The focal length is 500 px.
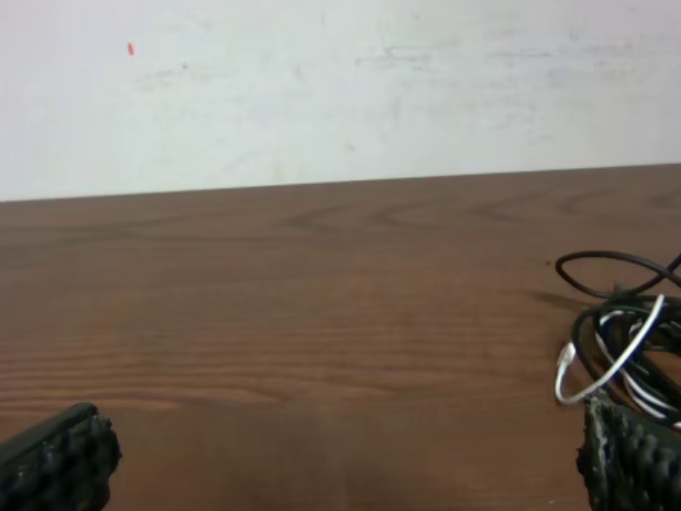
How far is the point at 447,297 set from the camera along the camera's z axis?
405mm

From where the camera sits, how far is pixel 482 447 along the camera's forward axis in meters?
0.282

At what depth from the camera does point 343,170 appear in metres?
0.613

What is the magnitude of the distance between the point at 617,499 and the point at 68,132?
63.6 centimetres

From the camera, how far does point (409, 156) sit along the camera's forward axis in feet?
1.993

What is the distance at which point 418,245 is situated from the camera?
1.567 feet

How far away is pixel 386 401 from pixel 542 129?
1.418 ft

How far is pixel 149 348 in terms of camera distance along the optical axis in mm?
370

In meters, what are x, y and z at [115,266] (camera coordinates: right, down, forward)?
(-0.211, 0.011, 0.472)

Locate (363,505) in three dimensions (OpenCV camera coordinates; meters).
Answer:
(0.012, 0.130, 0.256)

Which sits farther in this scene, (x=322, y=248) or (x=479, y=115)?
(x=479, y=115)

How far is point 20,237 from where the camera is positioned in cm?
53.1

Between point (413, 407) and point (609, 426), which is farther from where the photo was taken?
point (413, 407)

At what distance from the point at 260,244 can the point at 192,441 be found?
9.18 inches

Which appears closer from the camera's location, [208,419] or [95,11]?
[208,419]

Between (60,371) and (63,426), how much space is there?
31.7 cm

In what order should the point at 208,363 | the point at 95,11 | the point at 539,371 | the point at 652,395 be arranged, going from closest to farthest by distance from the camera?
1. the point at 652,395
2. the point at 539,371
3. the point at 208,363
4. the point at 95,11

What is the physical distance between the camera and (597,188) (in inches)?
22.31

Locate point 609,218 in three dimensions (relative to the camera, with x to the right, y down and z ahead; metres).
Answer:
(0.280, -0.039, 0.508)

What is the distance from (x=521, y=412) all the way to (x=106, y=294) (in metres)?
0.345

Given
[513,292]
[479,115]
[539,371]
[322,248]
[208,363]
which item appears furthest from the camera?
[479,115]

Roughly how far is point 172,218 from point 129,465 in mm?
322

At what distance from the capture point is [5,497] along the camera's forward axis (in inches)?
2.60
